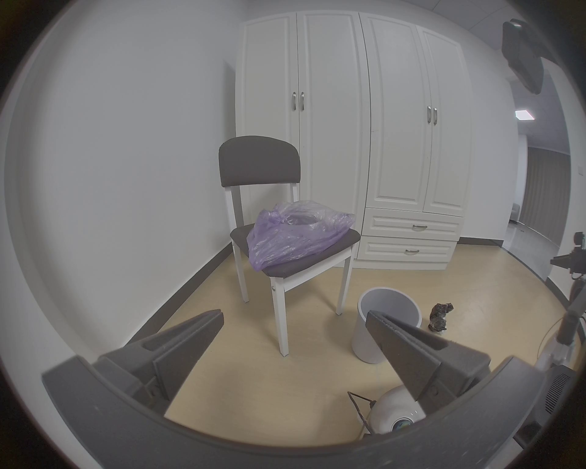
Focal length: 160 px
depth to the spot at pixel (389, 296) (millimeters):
542
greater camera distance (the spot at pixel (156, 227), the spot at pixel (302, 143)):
spot at pixel (302, 143)
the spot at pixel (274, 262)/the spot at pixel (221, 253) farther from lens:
spot at pixel (221, 253)
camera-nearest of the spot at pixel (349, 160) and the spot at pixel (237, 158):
spot at pixel (237, 158)
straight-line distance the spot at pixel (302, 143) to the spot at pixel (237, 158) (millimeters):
436
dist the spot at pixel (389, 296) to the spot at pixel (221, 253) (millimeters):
1136
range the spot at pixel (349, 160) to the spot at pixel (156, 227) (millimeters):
1059
